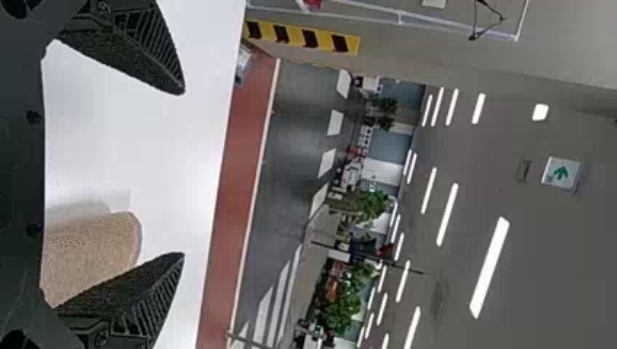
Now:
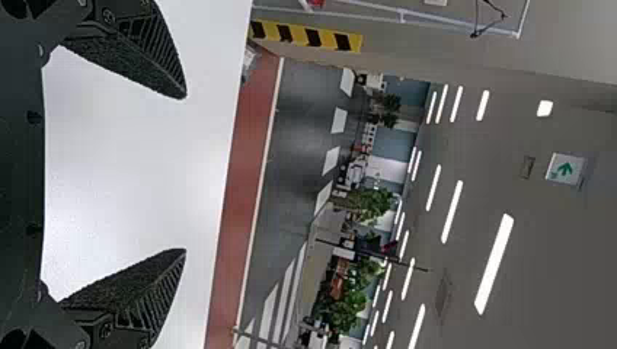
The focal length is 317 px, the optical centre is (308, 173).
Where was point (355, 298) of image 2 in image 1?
[350, 301]
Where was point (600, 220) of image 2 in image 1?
[596, 224]
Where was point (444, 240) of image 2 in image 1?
[439, 243]
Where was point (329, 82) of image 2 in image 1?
[325, 84]
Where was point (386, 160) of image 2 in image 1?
[382, 163]
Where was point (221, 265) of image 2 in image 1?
[215, 268]
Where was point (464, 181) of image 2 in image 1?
[460, 183]
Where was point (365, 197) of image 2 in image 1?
[361, 199]
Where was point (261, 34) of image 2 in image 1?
[257, 34]
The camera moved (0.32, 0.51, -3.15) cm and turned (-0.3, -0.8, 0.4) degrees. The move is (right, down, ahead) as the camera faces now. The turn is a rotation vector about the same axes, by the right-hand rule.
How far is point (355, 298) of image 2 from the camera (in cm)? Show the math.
Same point in image 1: (350, 301)
Lens distortion: small
With the camera's turn undone = (350, 301) rotated by (0.3, 0.8, -0.4) degrees = (355, 299)
Shift in y = 299 − 298 = 1 px, too small to triangulate
Estimated depth ≈ 1097.7 cm
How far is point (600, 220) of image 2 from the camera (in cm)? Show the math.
Same point in image 1: (596, 224)
Lens distortion: small
With the camera's turn undone = (596, 224) rotated by (0.3, 0.8, -0.4) degrees = (604, 221)
Shift in x = 604 − 600 = 4 px, too small to triangulate
Estimated depth ≈ 227.5 cm
